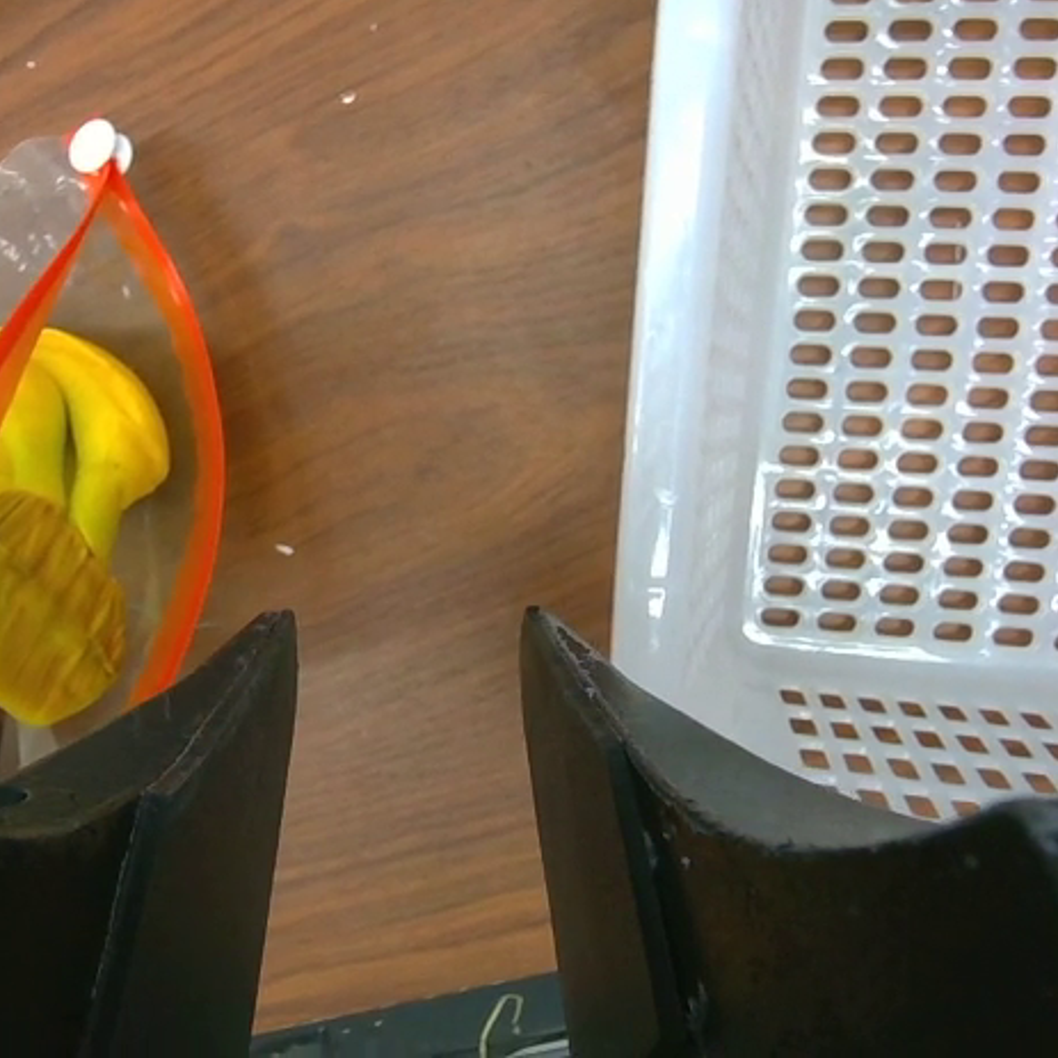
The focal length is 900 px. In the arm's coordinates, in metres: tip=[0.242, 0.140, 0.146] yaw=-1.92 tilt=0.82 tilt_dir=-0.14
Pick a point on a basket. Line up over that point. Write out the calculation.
Basket: pixel (876, 531)
Going straight down, the gripper lands at: (502, 547)
Error right in the image ≈ 0.107 m
Error up in the image ≈ 0.007 m
Image right, in the arm's axes = (cos(yaw), sin(yaw)) = (cos(-1.92), sin(-1.92)) = (-0.342, -0.940)
Image up, in the arm's axes = (-sin(yaw), cos(yaw)) = (0.940, -0.342)
Move = error right · image right + error up · image up = 0.107 · (-0.342, -0.940) + 0.007 · (0.940, -0.342) = (-0.030, -0.103) m
Target = tip + move = (0.242, 0.140) + (-0.030, -0.103) = (0.212, 0.037) m
Distance to move = √((-0.030)² + (-0.103)²) = 0.107 m
Already lined up (within 0.02 m)? 0.107 ≥ 0.02, so no
